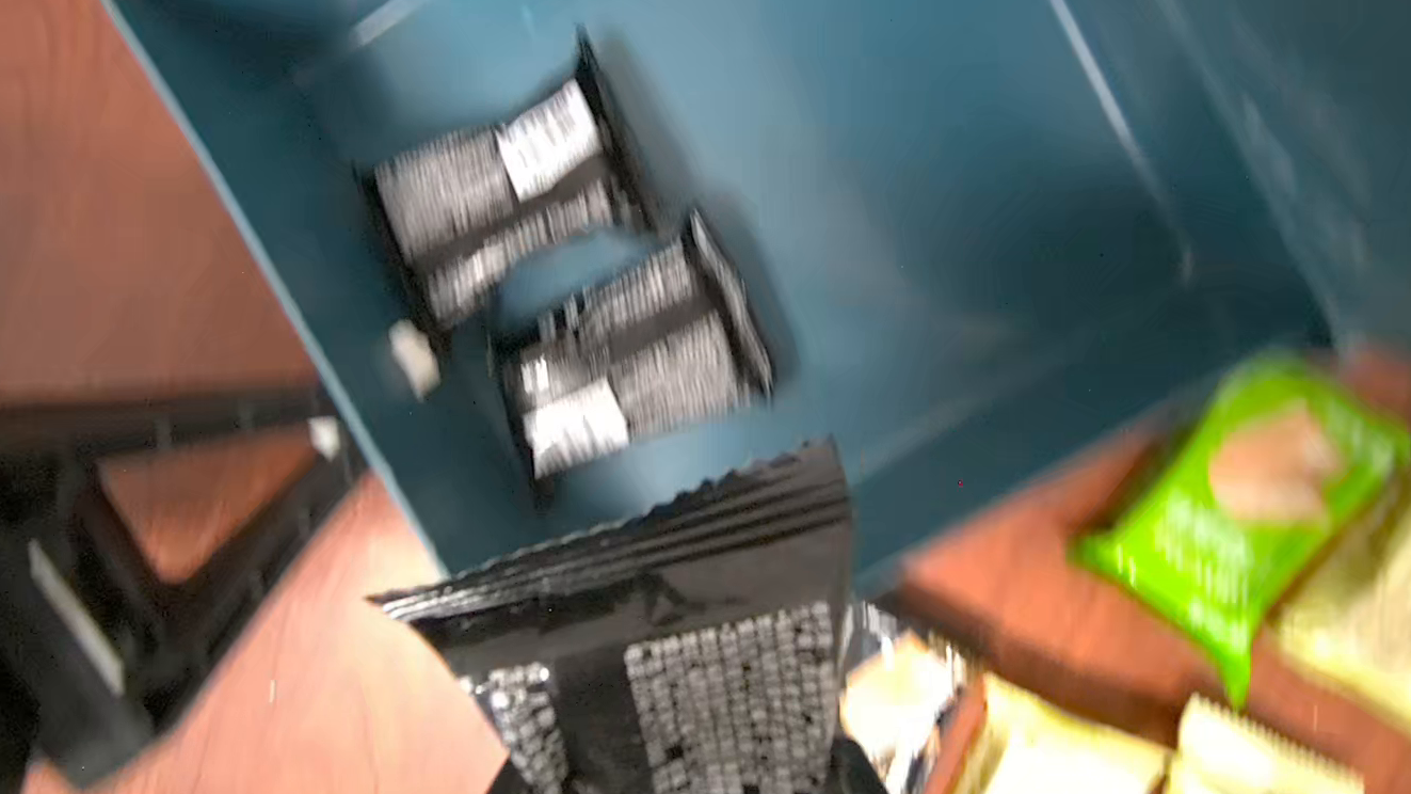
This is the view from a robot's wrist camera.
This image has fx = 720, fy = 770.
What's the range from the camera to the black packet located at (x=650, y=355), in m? 0.193 m
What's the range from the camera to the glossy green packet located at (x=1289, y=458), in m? 0.186 m
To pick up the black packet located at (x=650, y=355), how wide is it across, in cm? 4.1 cm
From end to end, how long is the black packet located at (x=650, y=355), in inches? 2.8 in
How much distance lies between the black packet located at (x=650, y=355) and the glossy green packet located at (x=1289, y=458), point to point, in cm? 16.9 cm
